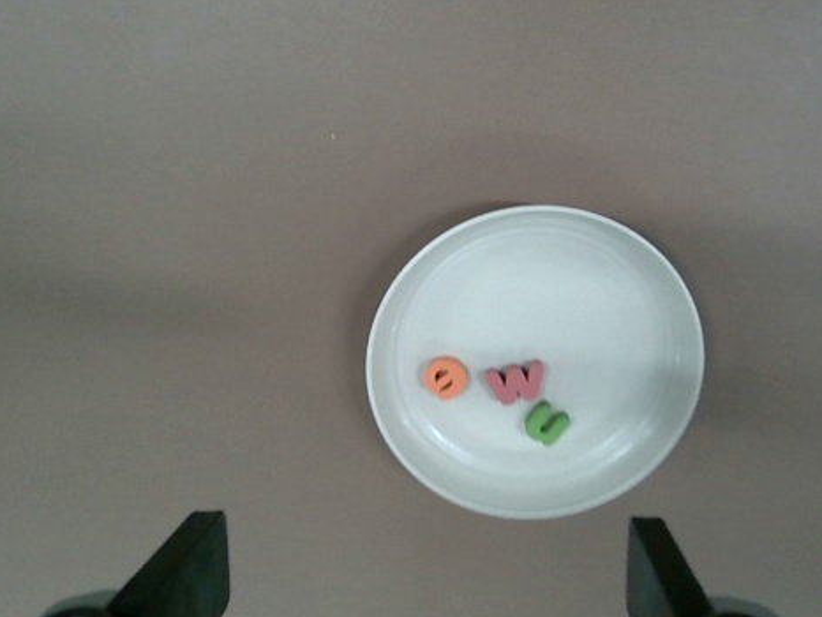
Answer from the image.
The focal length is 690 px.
Tell me how the hand must move, in its own frame, to be at the plate at pixel (x=563, y=288).
[1] left by 6.3 centimeters, down by 2.8 centimeters and forward by 24.6 centimeters
[2] right by 6.3 centimeters, up by 2.8 centimeters and forward by 24.6 centimeters
[3] left by 6.3 centimeters, up by 2.8 centimeters and forward by 24.6 centimeters
[4] right by 6.3 centimeters, down by 2.8 centimeters and forward by 24.6 centimeters
=> [2]
